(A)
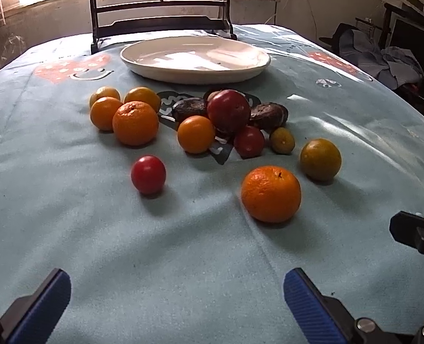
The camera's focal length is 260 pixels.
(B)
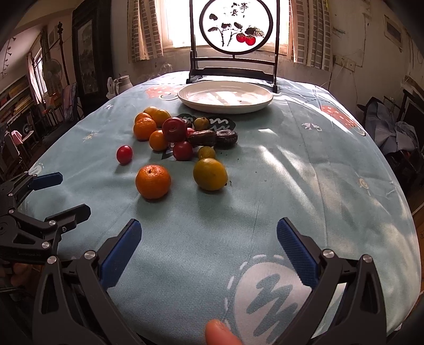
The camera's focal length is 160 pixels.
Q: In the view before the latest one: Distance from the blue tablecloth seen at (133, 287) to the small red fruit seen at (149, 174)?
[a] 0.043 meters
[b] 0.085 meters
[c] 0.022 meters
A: [b]
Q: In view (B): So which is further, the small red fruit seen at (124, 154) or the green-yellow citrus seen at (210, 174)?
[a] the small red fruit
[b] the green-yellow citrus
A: [a]
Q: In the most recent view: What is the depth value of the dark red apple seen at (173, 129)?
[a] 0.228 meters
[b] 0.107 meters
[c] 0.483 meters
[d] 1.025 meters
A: [a]
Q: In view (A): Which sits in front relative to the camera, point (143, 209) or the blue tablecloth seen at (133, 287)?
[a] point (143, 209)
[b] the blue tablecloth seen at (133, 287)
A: [b]
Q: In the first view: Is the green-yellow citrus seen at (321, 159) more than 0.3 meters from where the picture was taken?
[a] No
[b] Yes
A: [a]
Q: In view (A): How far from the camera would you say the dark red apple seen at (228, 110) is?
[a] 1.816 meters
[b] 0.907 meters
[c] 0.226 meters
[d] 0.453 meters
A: [c]
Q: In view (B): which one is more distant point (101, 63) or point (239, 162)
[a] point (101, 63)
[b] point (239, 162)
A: [a]
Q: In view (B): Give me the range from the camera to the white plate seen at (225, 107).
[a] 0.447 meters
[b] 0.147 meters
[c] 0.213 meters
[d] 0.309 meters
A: [d]
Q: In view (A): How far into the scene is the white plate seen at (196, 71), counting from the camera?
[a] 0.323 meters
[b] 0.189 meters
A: [a]
